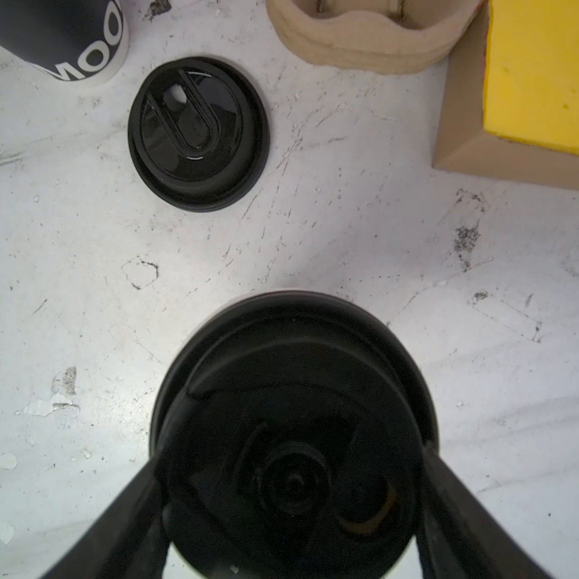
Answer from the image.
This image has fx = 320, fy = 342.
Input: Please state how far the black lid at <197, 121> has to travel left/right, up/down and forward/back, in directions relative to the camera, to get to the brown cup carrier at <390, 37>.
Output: right 10.2 cm, then up 1.5 cm, then back 4.7 cm
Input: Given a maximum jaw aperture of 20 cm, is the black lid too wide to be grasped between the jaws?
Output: no
